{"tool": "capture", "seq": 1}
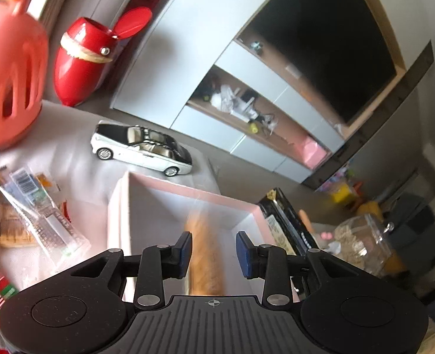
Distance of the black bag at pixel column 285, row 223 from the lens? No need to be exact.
18 inches
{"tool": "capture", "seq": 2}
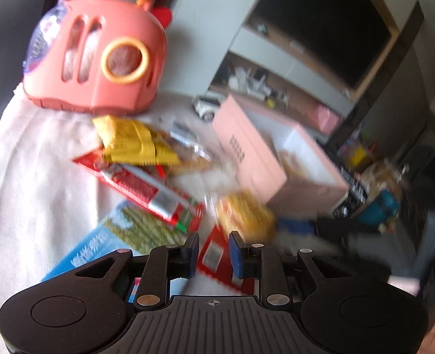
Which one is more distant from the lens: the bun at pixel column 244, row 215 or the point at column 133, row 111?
The point at column 133, row 111
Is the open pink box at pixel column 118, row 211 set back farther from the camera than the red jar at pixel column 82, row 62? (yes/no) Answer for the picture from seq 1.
No
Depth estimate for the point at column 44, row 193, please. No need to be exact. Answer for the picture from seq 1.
6 inches
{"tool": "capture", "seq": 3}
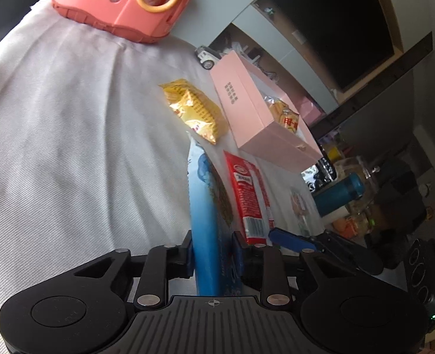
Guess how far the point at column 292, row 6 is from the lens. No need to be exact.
50 inches
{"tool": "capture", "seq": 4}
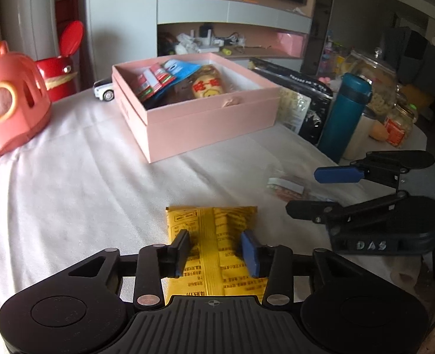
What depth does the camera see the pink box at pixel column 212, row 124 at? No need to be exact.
10 inches
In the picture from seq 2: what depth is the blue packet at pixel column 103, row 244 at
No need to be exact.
6 inches
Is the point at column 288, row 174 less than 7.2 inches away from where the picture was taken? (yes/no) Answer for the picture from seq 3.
No
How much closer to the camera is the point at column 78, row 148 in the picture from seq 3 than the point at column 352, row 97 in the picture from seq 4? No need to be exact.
8 inches
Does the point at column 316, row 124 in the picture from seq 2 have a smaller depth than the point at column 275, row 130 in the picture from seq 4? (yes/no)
No
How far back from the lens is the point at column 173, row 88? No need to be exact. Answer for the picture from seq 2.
56 inches
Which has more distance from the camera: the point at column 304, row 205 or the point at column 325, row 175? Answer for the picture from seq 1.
The point at column 325, row 175
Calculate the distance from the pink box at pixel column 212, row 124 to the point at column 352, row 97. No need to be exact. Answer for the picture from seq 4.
11 inches
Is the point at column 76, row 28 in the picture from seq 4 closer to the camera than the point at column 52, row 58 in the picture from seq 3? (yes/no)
No
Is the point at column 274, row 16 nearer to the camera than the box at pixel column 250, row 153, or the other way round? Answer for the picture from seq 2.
The box at pixel column 250, row 153
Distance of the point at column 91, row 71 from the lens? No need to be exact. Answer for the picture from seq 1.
28 inches
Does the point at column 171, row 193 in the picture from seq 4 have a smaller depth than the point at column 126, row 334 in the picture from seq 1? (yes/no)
No
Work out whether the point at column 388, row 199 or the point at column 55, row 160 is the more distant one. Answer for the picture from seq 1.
The point at column 388, row 199
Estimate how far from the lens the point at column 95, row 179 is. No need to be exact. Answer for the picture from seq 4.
9 inches
